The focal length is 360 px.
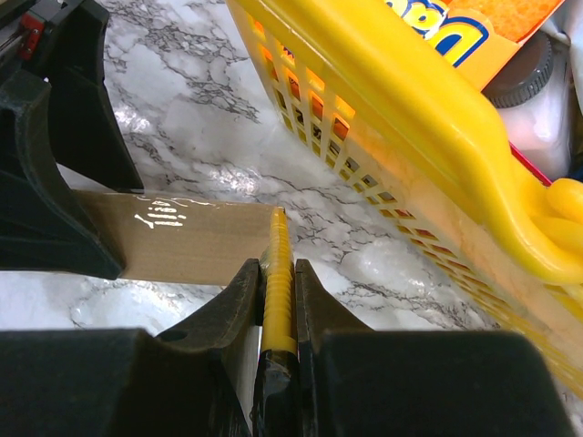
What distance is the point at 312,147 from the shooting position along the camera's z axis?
0.911 ft

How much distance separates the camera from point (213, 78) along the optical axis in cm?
31.0

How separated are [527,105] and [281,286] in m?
0.149

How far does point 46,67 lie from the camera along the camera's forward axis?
7.29 inches

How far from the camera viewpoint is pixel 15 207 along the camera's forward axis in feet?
0.510

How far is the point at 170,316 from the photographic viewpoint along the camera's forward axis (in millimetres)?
304

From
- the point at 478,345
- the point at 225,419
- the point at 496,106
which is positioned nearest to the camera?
the point at 478,345

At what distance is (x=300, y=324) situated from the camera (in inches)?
3.31

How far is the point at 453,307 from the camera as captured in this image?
31.5cm

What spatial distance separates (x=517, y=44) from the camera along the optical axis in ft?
0.420

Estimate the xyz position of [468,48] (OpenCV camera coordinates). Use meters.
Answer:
(0.066, -0.065, 0.133)

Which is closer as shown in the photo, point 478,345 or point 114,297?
point 478,345

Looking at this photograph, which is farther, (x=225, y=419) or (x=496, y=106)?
(x=496, y=106)

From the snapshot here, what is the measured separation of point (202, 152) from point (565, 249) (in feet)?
0.920

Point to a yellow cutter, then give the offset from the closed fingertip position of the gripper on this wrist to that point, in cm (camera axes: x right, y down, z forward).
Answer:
(277,232), offset (-0.1, -1.4, 1.2)

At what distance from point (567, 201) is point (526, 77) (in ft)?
0.394

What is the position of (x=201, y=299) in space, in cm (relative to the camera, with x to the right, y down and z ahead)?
(-7.9, 6.8, 30.6)

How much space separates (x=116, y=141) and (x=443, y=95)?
0.220 metres
